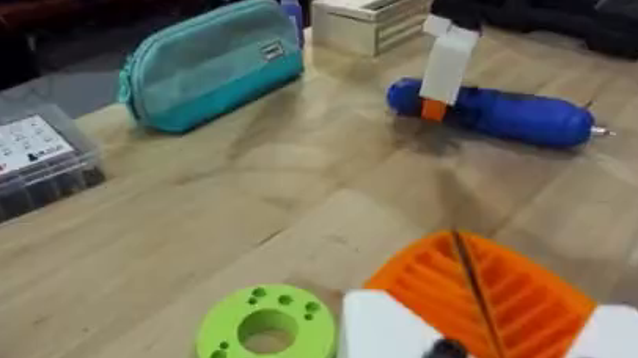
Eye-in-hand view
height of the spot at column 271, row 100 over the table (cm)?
0.0
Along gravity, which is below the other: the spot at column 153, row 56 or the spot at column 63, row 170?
spot at column 63, row 170
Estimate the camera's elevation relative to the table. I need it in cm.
29.6
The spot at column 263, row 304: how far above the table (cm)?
2.1
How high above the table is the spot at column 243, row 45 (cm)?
5.6
